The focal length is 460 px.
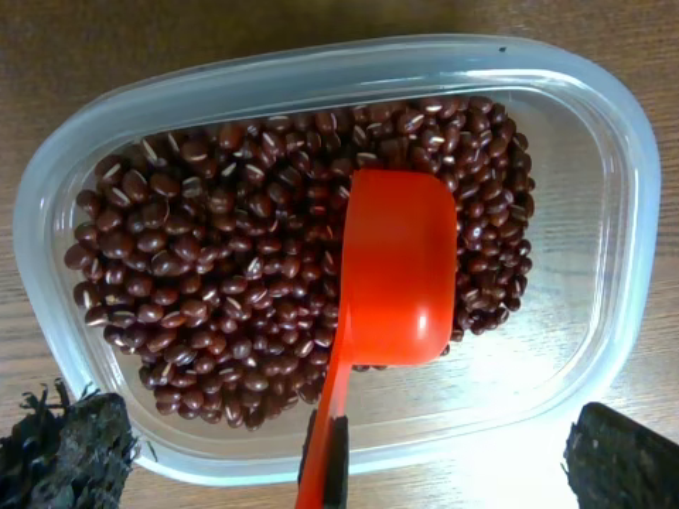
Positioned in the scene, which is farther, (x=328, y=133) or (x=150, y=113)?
(x=328, y=133)

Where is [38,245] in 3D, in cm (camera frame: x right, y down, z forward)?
(-7.1, -0.2, 11.1)

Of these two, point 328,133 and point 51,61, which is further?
point 51,61

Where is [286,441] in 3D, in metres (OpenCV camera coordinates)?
(-0.017, 0.062, 0.153)

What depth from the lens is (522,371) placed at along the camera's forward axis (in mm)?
224

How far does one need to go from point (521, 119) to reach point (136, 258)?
145 millimetres

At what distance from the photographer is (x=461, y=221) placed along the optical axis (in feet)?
0.479

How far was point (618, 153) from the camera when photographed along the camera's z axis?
4.32 inches

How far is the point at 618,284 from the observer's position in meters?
0.124

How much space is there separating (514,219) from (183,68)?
0.419ft

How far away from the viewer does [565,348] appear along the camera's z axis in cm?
21.9

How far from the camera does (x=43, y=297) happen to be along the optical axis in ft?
0.379

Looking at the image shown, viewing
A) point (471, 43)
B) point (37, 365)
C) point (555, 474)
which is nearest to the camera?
point (471, 43)

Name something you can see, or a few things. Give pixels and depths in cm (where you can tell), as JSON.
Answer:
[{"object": "orange scoop", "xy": [396, 262], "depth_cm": 12.0}, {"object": "red-brown beans", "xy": [207, 241], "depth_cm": 12.6}, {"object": "clear plastic container", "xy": [616, 170]}]

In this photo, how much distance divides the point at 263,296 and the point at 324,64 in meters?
0.065

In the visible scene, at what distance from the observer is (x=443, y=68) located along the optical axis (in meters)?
0.100

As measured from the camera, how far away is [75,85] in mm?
166

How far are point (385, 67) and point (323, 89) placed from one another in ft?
0.049
